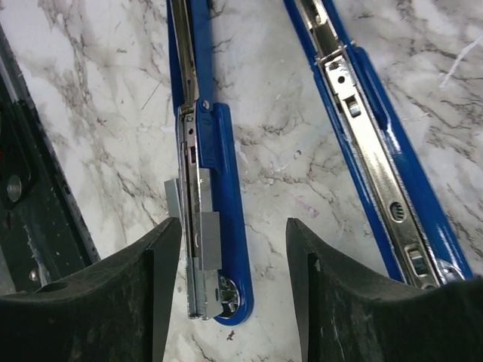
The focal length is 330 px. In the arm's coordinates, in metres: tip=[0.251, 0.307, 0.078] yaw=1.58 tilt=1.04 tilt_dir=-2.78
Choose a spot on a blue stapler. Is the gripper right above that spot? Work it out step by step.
Blue stapler: at (425, 262)
Going straight down, the gripper lands at: (291, 218)
Offset right in the picture ≈ 0.075 m
Offset up in the picture ≈ -0.017 m
Picture right, in the arm's axes = (cos(yaw), sin(yaw)) = (cos(1.58), sin(1.58)) = (-0.009, 1.000)
Picture up, in the arm's axes = (-sin(yaw), cos(yaw)) = (-1.000, -0.009)
Move = offset right · picture right + offset up · picture up = 0.075 · (-0.009, 1.000) + (-0.017) · (-1.000, -0.009) = (0.016, 0.075) m
Goal = tip + move = (0.251, 0.307) + (0.016, 0.075) = (0.267, 0.382) m
Distance to move = √(0.016² + 0.075²) = 0.077 m
Lined up (within 0.02 m)? 0.077 ≥ 0.02, so no
